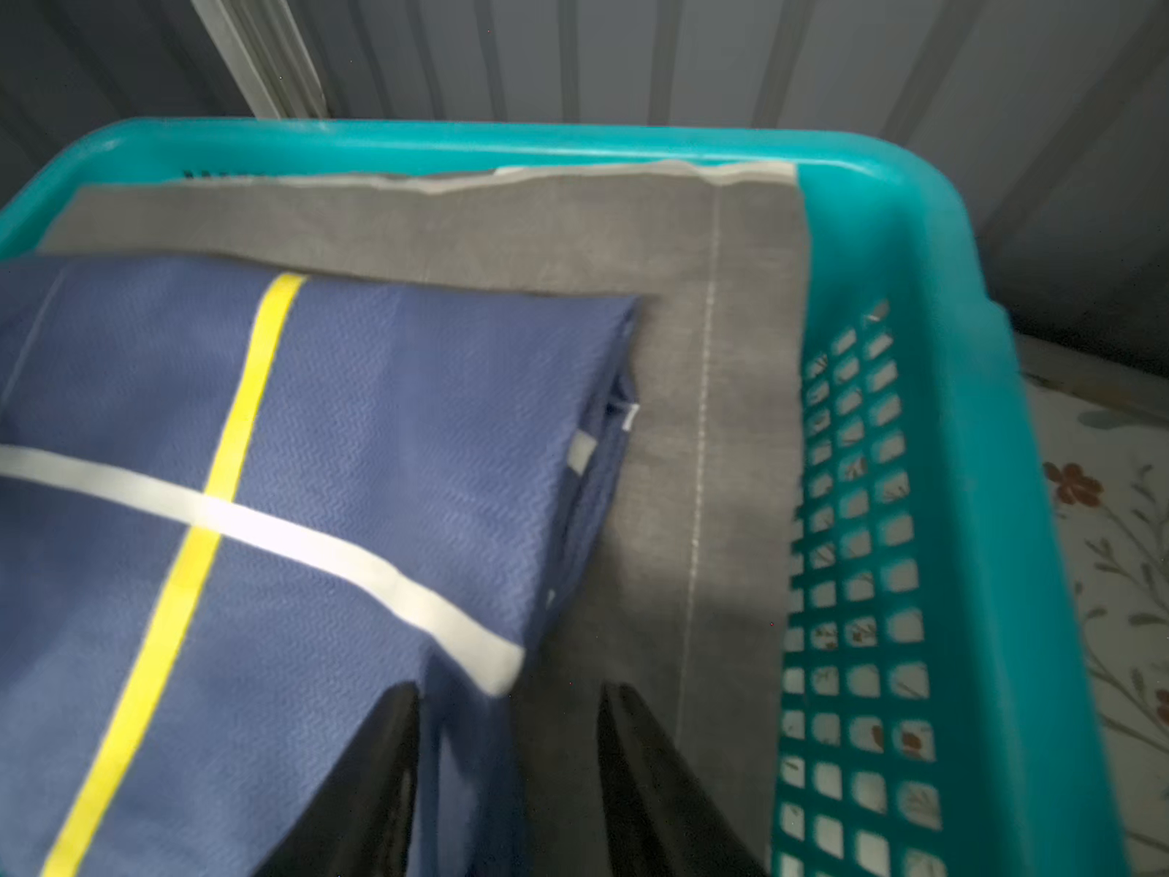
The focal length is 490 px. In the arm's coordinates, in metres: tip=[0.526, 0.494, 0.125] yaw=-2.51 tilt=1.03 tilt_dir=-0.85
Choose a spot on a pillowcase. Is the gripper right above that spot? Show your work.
Pillowcase: at (288, 455)
Going straight down, the gripper lands at: (522, 713)
Offset right in the picture: about -0.054 m
Offset up in the picture: about 0.051 m
Picture right, in the arm's axes = (cos(yaw), sin(yaw)) = (cos(-2.51), sin(-2.51)) = (-0.807, -0.590)
Picture up, in the arm's axes = (-sin(yaw), cos(yaw)) = (0.590, -0.807)
Move = offset right * picture right + offset up * picture up = -0.054 * (-0.807, -0.590) + 0.051 * (0.590, -0.807) = (0.074, -0.009) m
New position = tip + move = (0.526, 0.494) + (0.074, -0.009) = (0.600, 0.485) m
Length of the move = sqrt(0.074^2 + (-0.009)^2) = 0.075 m
Lined up (within 0.02 m)? 0.075 >= 0.02, so no
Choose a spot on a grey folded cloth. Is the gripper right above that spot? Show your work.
Grey folded cloth: at (440, 226)
Going straight down, the gripper lands at: (522, 713)
Offset right in the picture: about -0.022 m
Offset up in the picture: about 0.119 m
Picture right, in the arm's axes = (cos(yaw), sin(yaw)) = (cos(-2.51), sin(-2.51)) = (-0.807, -0.590)
Picture up, in the arm's axes = (-sin(yaw), cos(yaw)) = (0.590, -0.807)
Move = offset right * picture right + offset up * picture up = -0.022 * (-0.807, -0.590) + 0.119 * (0.590, -0.807) = (0.088, -0.083) m
New position = tip + move = (0.526, 0.494) + (0.088, -0.083) = (0.614, 0.411) m
Length of the move = sqrt(0.088^2 + (-0.083)^2) = 0.121 m
Lined up (within 0.02 m)? 0.121 >= 0.02, so no
